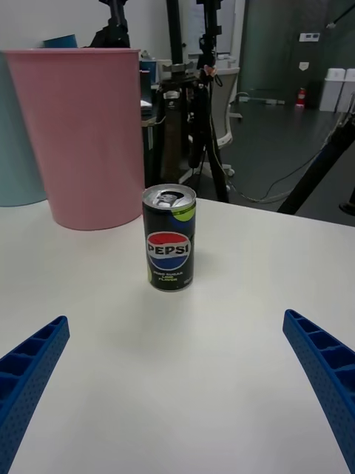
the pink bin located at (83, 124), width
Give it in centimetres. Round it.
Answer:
The pink bin located at (83, 124): about 14 centimetres.
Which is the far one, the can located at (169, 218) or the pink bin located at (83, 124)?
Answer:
The pink bin.
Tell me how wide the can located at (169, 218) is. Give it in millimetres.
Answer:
Looks like 48 millimetres.
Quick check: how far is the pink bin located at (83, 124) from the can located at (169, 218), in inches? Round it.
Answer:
They're about 7 inches apart.
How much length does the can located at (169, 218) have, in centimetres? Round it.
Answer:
close to 11 centimetres
